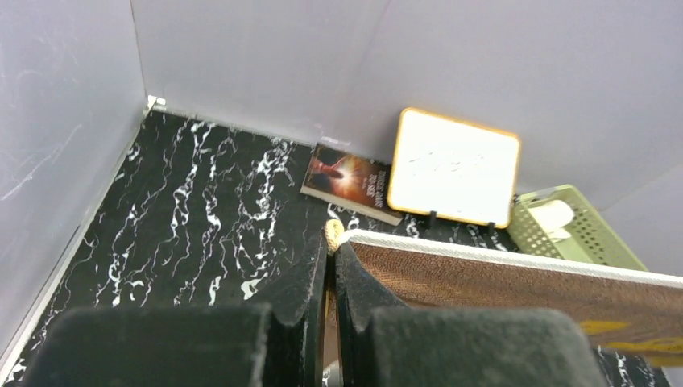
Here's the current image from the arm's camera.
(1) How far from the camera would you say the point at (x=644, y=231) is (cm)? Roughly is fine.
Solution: ~84 cm
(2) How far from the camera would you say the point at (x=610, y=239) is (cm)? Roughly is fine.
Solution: ~78 cm
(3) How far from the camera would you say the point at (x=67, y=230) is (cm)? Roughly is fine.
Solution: ~51 cm
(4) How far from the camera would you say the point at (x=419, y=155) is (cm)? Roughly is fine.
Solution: ~72 cm
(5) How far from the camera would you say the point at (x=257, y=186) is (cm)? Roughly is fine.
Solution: ~67 cm
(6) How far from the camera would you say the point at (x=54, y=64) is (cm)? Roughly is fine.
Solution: ~42 cm
